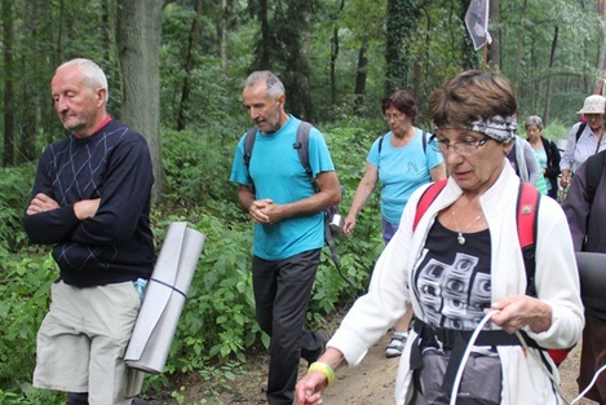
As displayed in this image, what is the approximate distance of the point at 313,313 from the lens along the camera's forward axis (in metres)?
6.90

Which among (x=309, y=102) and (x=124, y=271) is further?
(x=309, y=102)

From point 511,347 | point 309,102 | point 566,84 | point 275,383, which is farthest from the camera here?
point 566,84

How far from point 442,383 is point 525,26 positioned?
31310 mm

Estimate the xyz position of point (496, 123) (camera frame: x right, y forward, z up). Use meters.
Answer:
(0.63, 2.19, 0.26)

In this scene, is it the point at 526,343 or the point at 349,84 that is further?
the point at 349,84

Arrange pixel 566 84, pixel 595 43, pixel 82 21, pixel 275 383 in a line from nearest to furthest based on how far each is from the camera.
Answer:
pixel 275 383, pixel 82 21, pixel 595 43, pixel 566 84

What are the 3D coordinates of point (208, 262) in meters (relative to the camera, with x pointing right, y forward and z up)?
(-0.90, 6.43, -0.57)

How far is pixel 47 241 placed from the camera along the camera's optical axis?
11.1ft

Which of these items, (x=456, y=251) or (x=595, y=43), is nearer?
(x=456, y=251)

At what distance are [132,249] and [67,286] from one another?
0.40 metres

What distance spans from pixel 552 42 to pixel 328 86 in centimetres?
1576

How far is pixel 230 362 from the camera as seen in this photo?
5937mm

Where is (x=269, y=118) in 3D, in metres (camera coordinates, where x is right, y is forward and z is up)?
(-0.22, 4.51, 0.56)

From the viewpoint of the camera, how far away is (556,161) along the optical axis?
9.14 metres

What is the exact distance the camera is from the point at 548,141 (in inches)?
363

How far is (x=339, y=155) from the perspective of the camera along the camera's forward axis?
34.3ft

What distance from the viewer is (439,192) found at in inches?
93.7

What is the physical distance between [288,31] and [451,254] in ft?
49.1

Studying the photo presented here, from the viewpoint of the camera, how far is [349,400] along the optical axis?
509 cm

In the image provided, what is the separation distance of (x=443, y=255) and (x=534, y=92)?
40.6m

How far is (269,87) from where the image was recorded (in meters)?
4.47

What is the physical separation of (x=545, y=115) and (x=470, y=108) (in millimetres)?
36626
